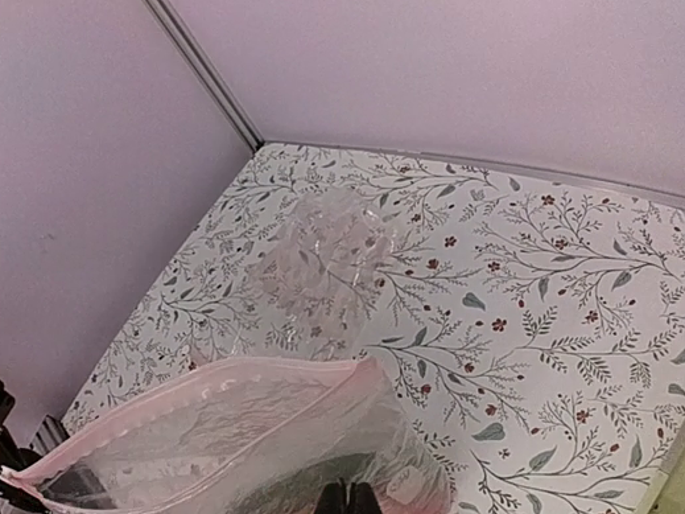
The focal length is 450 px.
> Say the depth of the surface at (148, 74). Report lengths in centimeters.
about 75.4 centimeters
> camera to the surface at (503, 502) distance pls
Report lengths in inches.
about 14.5 inches
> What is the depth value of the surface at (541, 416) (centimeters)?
about 40.4 centimeters
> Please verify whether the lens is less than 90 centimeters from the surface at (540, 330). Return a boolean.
true
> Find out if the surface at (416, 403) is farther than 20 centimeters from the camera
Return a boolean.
true
